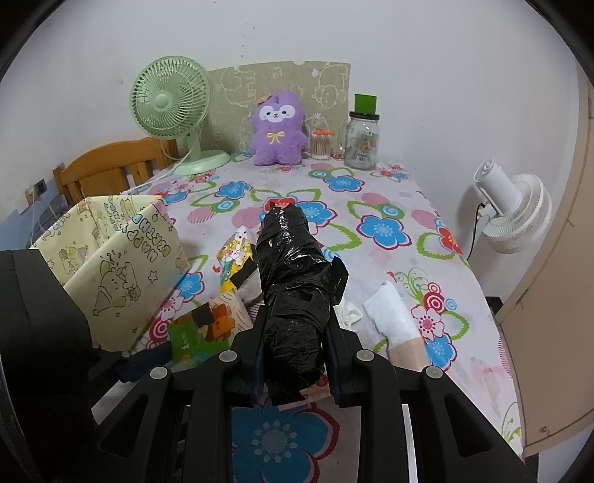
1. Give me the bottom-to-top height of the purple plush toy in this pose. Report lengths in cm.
15.8 cm
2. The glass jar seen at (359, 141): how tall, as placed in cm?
12.6 cm
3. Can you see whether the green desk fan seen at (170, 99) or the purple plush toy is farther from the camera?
The purple plush toy
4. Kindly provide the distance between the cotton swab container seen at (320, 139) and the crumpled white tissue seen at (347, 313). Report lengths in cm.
47.3 cm
